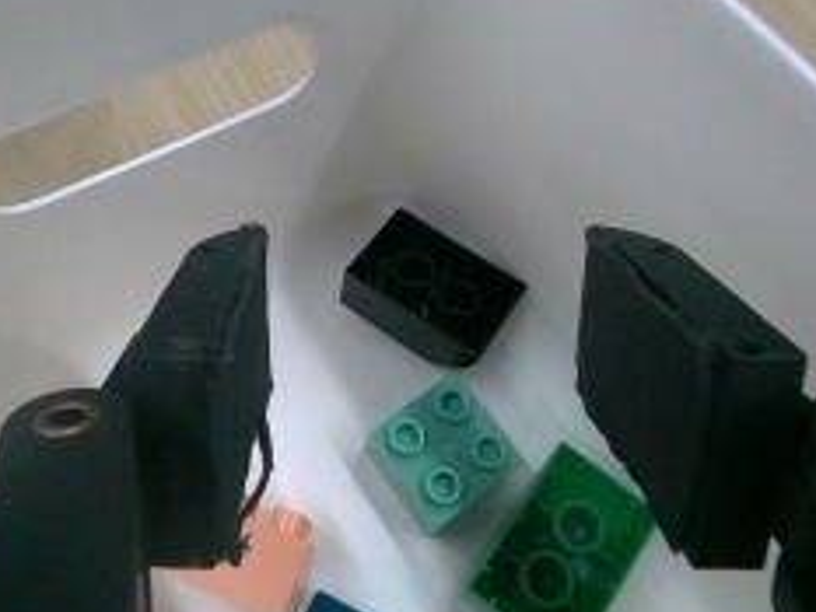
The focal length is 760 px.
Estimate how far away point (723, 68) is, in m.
0.128
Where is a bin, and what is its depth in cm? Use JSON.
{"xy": [670, 8], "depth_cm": 13.2}
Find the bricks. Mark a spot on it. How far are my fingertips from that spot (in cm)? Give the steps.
Where the fingertips would meet: at (419, 292), depth ≈ 11.2 cm
Bricks: at (446, 456), depth ≈ 20.6 cm
Ahead = object depth − fingertip depth = 20.6 − 11.2 = 9.4 cm
Right of the fingertips ≈ 1.5 cm
Down from the fingertips ≈ 5.2 cm
Straight-line distance = √(ahead² + right² + down²) = √(9.4² + 1.5² + 5.2²) = 10.8 cm
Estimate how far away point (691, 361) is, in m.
0.074
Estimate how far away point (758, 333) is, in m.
0.074
